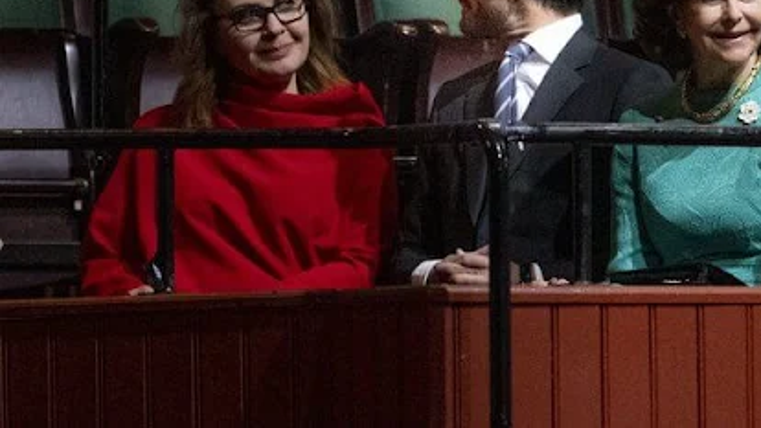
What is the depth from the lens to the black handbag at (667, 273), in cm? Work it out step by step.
Edges: (607, 277), (738, 279)
Real size across the view: about 24.1 cm
Size in pixels = sqrt((738 - 607)^2 + (279 - 277)^2) = 131 px
Focal length: about 8280 px
Distance = focal length * real size / size in pixels = 8280 * 24.1 / 131 = 1523.3 cm
